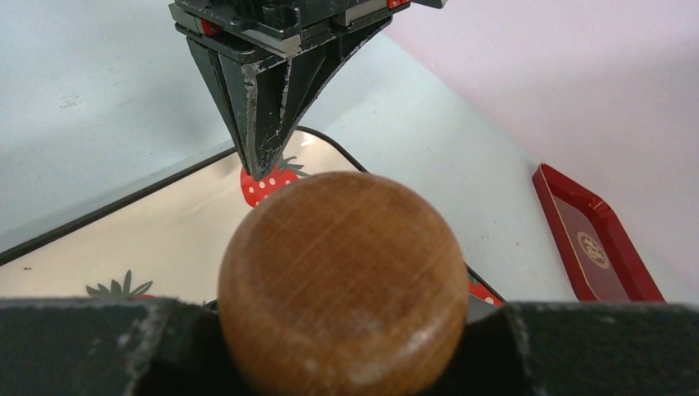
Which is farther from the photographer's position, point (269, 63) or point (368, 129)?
point (368, 129)

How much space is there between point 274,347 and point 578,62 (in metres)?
0.586

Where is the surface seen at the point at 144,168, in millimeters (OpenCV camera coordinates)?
(-130, -19, 221)

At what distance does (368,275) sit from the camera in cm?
6.3

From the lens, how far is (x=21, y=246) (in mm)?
160

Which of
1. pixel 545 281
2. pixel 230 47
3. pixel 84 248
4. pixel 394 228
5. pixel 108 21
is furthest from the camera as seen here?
pixel 545 281

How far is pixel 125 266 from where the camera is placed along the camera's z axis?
0.594 feet

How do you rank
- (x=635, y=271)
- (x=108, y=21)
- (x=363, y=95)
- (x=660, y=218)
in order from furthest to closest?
(x=660, y=218), (x=635, y=271), (x=363, y=95), (x=108, y=21)

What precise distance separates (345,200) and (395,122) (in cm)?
35.6

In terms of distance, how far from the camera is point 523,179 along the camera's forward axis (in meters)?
0.501

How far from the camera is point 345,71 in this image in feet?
1.415

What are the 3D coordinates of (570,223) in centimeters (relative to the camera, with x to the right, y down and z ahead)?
(30.6, 3.4, 49.3)

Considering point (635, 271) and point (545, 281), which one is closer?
point (545, 281)

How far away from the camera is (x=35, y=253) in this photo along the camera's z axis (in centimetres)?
16.5

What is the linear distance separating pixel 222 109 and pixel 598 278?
0.471 meters

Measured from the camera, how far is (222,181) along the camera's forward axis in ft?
0.800

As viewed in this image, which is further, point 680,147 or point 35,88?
point 680,147

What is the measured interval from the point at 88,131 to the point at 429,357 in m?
0.246

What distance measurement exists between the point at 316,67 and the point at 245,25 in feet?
0.200

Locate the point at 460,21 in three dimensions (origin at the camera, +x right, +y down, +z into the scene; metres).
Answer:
(0.161, -0.265, 0.524)

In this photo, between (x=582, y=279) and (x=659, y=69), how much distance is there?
308mm

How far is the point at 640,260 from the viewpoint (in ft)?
1.593

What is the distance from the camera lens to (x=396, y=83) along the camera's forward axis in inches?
18.97
